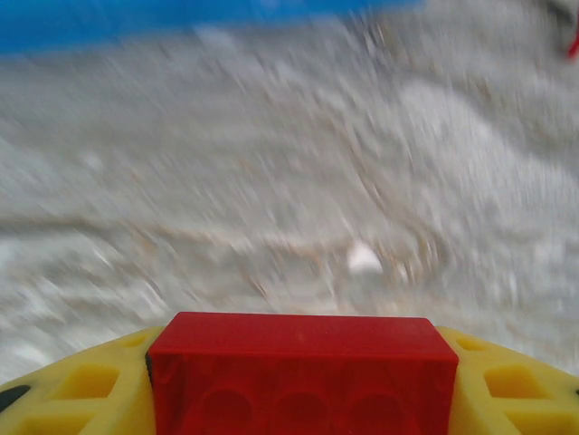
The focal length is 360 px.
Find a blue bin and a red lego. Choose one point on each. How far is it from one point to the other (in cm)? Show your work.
Blue bin: at (33, 24), depth: about 18.6 cm
Red lego: at (232, 373), depth: about 6.6 cm
Gap across the image: about 18.2 cm
Depth gap = 18.6 - 6.6 = 12.0 cm
Straight-line distance = sqrt(gap across the image^2 + depth gap^2) = sqrt(18.2^2 + 12.0^2) = 21.8 cm
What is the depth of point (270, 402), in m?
0.07
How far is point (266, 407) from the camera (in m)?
0.07
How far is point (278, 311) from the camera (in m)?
0.22
